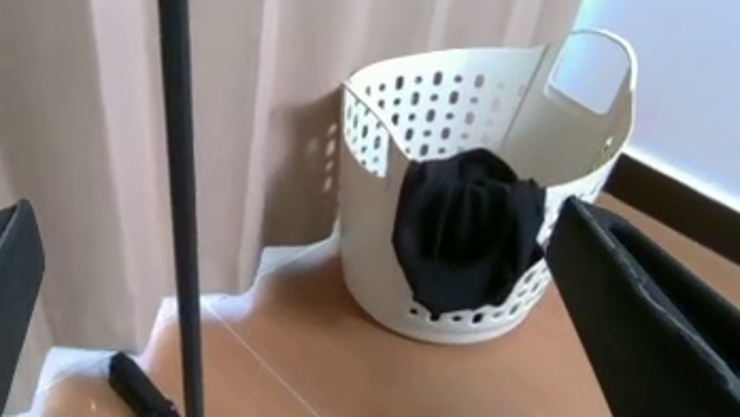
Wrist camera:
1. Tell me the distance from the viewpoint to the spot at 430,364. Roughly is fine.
106 cm or so.
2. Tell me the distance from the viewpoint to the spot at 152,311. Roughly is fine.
98 cm or so.
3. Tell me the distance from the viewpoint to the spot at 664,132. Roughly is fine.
139 cm or so.
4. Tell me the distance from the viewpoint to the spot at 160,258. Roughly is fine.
98 cm or so.
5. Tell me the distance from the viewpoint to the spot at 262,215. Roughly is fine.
105 cm or so.
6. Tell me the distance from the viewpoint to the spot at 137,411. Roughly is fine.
91 cm or so.
